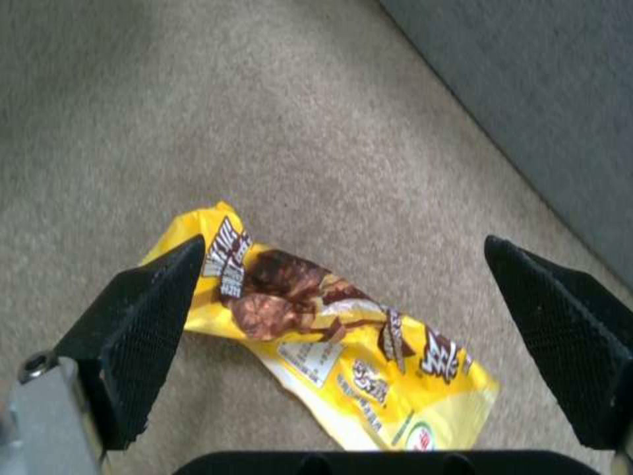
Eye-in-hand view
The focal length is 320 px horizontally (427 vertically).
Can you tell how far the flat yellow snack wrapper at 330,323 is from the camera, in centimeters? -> 18.1 centimeters
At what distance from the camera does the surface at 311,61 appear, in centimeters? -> 29.9 centimeters
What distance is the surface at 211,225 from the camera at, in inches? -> 7.5 inches
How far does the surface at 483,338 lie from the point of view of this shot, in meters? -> 0.256 meters
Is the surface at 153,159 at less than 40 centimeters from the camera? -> yes
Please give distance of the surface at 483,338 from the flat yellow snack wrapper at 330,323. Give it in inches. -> 5.9 inches
